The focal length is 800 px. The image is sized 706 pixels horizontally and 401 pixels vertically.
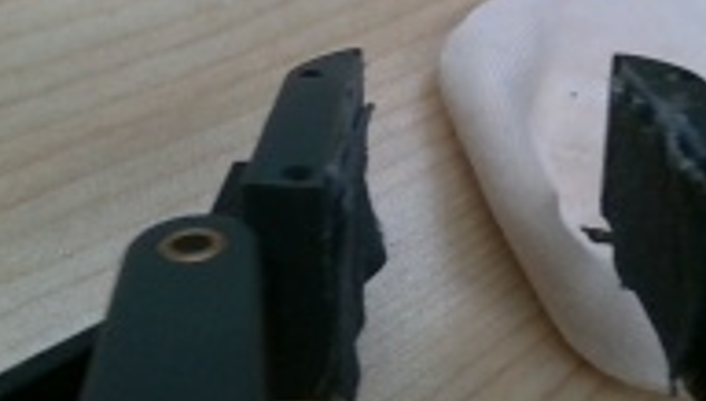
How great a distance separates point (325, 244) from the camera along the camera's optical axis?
7.6 centimetres

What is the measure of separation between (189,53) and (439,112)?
1.70 inches

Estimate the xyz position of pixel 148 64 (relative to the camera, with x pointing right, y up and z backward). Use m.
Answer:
(-0.033, 0.022, -0.131)

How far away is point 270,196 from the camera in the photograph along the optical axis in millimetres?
75

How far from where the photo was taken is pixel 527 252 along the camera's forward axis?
4.79 inches

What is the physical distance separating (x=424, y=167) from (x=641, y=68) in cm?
4.5

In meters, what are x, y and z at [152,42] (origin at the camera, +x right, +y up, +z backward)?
(-0.033, 0.026, -0.133)

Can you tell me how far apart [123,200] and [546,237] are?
0.062 metres

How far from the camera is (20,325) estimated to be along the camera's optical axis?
110 mm

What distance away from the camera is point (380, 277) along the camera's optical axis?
12.1 centimetres

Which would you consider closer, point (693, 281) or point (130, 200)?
point (693, 281)

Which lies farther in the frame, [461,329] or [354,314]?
[461,329]

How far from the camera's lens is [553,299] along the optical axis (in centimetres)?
12.0

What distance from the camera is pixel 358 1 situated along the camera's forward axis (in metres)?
0.145

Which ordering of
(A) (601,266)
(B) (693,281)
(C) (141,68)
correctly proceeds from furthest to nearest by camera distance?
(C) (141,68)
(A) (601,266)
(B) (693,281)

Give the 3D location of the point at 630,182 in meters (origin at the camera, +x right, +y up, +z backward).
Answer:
(0.033, 0.002, -0.092)

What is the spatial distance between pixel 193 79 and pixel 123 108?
0.012 meters

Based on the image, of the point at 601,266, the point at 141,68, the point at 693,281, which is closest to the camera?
the point at 693,281

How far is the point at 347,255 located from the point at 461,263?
0.046 metres

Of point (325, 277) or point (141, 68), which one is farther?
point (141, 68)

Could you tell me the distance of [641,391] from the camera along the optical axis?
120 millimetres

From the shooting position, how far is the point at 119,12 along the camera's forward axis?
135 millimetres

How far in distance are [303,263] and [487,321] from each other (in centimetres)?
5.3
